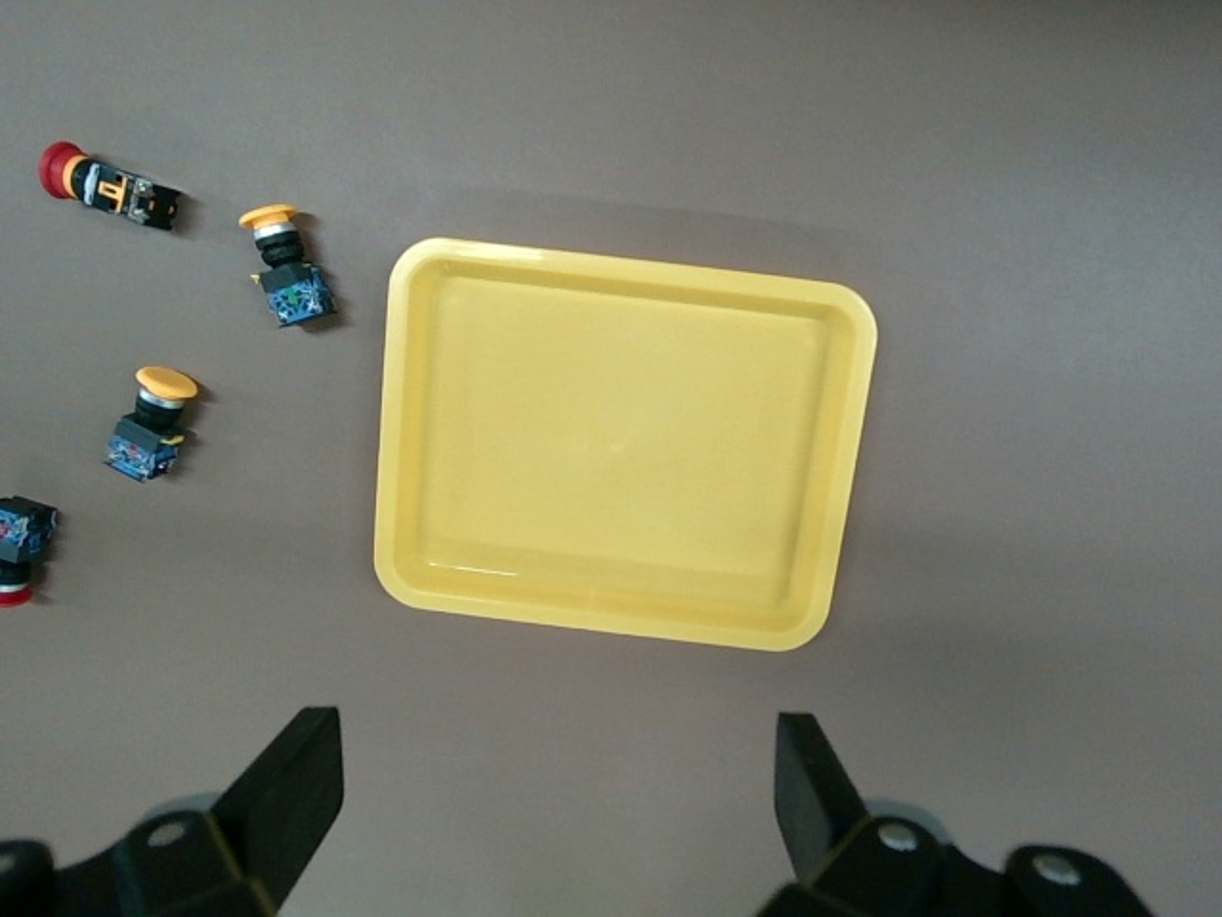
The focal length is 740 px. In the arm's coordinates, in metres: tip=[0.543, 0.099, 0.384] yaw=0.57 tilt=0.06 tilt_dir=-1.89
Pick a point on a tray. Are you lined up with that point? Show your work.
Tray: at (617, 453)
Spot straight below the gripper: (619, 462)
Offset right in the picture ≈ -0.001 m
Offset up in the picture ≈ 0.006 m
Picture right, in the arm's axes = (cos(yaw), sin(yaw)) = (cos(0.57), sin(0.57)) = (0.842, 0.540)
Picture up, in the arm's axes = (-sin(yaw), cos(yaw)) = (-0.540, 0.842)
Move = offset right × picture right + offset up × picture up = -0.001 × (0.842, 0.540) + 0.006 × (-0.540, 0.842) = (-0.004, 0.005) m
Target = tip + move = (0.543, 0.099) + (-0.004, 0.005) = (0.539, 0.104) m
Length of the move = √((-0.004)² + 0.005²) = 0.006 m
Lined up (within 0.02 m)? 0.006 < 0.02, so yes
